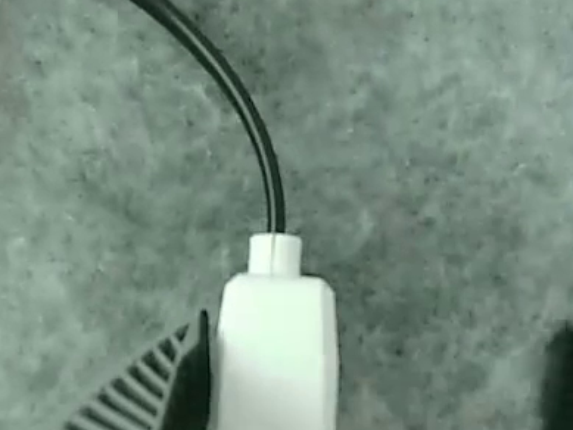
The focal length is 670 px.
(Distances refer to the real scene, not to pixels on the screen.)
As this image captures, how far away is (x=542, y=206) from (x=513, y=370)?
0.033m

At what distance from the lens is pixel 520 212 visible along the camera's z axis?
132 millimetres

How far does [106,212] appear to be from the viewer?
0.400ft

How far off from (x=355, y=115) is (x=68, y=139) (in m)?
0.053

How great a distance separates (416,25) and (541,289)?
0.187ft

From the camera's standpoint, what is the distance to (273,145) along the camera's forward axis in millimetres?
125

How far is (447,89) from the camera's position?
0.129 meters

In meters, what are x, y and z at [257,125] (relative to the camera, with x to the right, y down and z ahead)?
(-0.005, -0.016, 0.123)

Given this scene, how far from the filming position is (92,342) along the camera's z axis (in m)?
0.123

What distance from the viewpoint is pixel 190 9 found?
122mm

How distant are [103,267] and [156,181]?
1.8 centimetres

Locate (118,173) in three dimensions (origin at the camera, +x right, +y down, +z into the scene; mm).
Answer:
(-31, -8, 122)

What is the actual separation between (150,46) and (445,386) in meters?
0.086

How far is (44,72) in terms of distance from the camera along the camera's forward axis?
120mm

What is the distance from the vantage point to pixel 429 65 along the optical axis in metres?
0.129

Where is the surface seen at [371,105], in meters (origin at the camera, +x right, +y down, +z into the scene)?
(0.016, -0.021, 0.128)

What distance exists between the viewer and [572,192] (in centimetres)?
13.3

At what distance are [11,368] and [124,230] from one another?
3.2 cm
